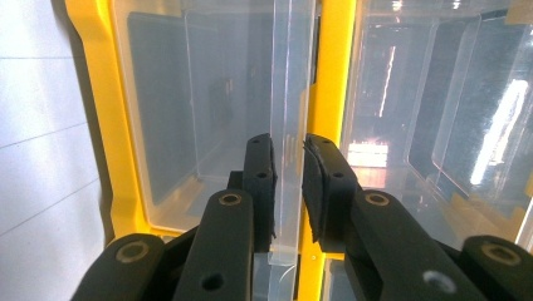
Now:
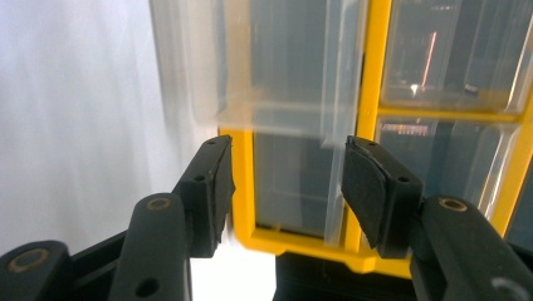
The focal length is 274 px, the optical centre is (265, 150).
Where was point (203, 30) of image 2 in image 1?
[55, 146]
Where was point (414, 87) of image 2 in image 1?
hidden
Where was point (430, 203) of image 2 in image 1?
on the gripper
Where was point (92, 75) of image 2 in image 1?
out of view
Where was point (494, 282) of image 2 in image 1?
on the gripper
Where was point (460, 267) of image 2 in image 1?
on the gripper
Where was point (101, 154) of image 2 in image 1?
out of view
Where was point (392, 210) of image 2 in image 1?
on the gripper
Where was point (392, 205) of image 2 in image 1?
on the gripper
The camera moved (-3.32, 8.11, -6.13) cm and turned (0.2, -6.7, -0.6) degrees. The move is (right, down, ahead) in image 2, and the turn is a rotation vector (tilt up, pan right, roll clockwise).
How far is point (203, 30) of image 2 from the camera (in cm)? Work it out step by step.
In image 1: (55, 146)
Lens distortion: small
Corrected for the turn = (55, 146) rotated by (-0.2, 6.7, 0.6) degrees = (102, 145)
Disparity in y = 145 - 30 = 115 px
Pixels from centre = 145 - 150 = -5 px
Depth = (focal length * move down - pixels from centre * move ahead) / disparity = (274 * 8.11 - (-5) * (-6.13)) / 115 = (2222.14 - 30.65) / 115 = 2191.49 / 115 = 19.1 cm
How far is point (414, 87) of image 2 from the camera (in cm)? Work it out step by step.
In image 1: hidden, so can't triangulate
Depth by eye: about 18.6 cm
